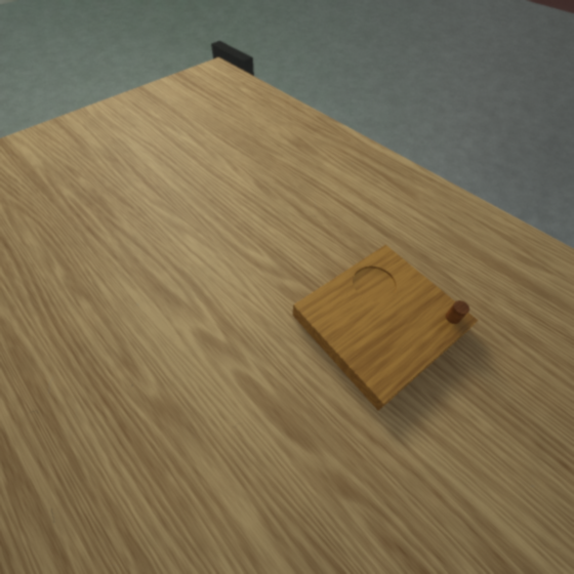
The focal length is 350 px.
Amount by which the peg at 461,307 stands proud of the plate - 2 cm
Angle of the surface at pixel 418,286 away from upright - 90°
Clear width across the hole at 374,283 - 5 cm
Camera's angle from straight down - 35°
